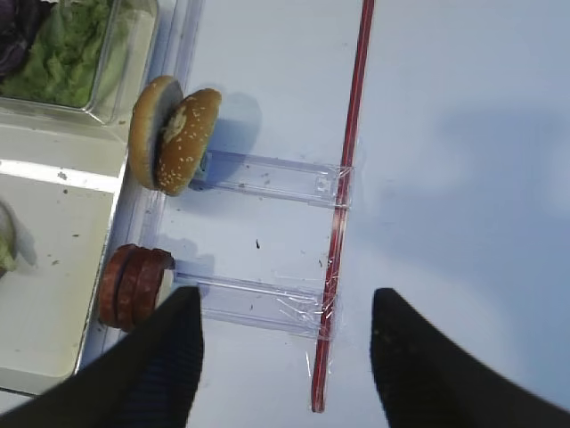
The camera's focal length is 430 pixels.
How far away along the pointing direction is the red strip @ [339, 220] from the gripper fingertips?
25.5 cm
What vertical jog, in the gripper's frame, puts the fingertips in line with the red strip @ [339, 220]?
down 8.5 cm
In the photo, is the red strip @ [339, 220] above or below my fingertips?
above
